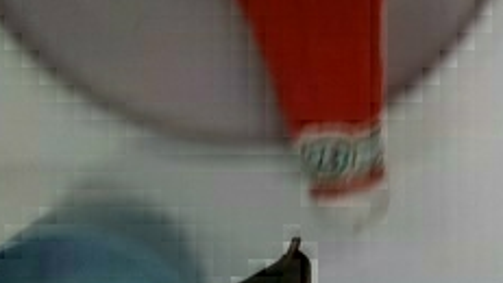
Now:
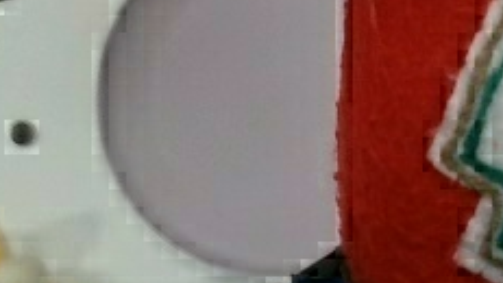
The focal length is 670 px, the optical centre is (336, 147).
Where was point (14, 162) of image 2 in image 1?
out of view
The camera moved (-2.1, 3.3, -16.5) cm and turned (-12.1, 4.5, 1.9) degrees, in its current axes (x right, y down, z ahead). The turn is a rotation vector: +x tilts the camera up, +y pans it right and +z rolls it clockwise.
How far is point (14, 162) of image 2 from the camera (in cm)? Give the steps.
Match in image 1: out of view, so can't triangulate
Estimated depth ≈ 46.8 cm
